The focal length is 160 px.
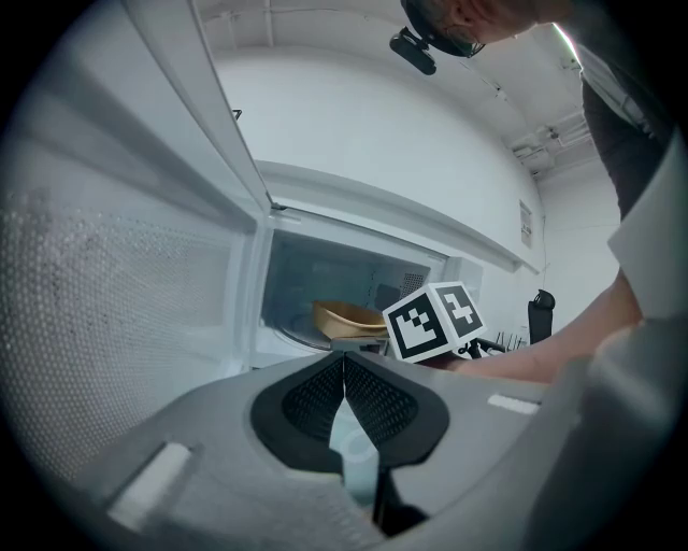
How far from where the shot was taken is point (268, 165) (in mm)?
849

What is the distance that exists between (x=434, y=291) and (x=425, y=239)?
121.3 cm

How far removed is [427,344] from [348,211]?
104.9 centimetres

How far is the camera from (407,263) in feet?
0.96

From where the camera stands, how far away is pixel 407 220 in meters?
1.16

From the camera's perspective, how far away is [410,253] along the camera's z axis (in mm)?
271

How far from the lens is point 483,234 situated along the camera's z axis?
115.6 cm

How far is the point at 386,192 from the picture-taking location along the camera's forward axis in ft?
3.21

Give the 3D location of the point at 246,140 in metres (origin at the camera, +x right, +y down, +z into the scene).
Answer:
(-0.619, -0.847, 0.771)

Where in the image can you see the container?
(346, 318)

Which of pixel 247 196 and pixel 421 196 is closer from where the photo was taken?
pixel 247 196

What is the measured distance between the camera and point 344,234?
9.16 inches

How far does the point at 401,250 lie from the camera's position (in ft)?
0.87

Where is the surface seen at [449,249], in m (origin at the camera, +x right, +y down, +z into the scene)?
(0.919, -0.204, 1.250)

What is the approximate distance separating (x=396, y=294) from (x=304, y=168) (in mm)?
907

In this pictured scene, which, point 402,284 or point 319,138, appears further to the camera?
point 319,138

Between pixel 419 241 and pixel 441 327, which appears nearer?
pixel 441 327

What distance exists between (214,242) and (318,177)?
1027mm
